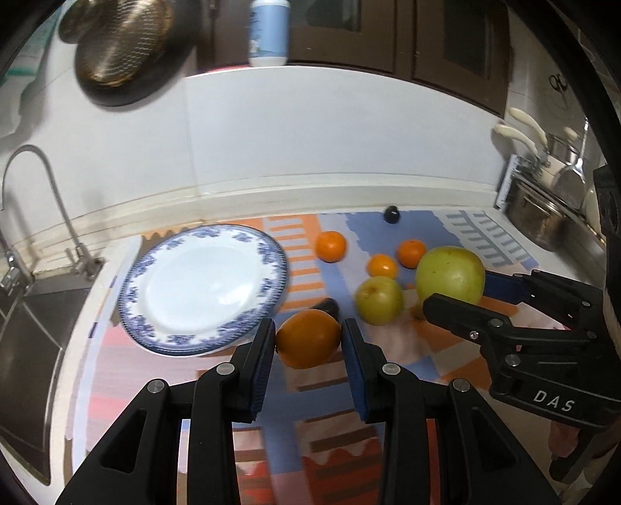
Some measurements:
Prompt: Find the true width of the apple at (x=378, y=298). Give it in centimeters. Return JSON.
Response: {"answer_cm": 4.6}

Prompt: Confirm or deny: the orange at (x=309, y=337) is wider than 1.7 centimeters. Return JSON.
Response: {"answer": true}

